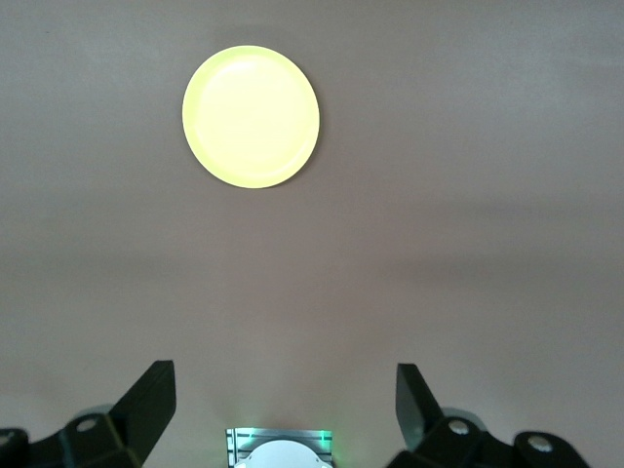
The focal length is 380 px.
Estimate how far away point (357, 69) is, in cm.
50.3
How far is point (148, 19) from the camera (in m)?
0.49
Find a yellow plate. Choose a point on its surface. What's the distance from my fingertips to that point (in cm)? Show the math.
Where the fingertips would meet: at (289, 372), depth ≈ 16.4 cm
Yellow plate: at (250, 107), depth ≈ 51.8 cm
Ahead = object depth − fingertip depth = 51.8 − 16.4 = 35.4 cm
Right of the fingertips ≈ -7.8 cm
Down from the fingertips ≈ -23.5 cm
Total distance = √(ahead² + right² + down²) = √(35.4² + (-7.8)² + (-23.5)²) = 43.2 cm
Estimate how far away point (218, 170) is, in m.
0.54
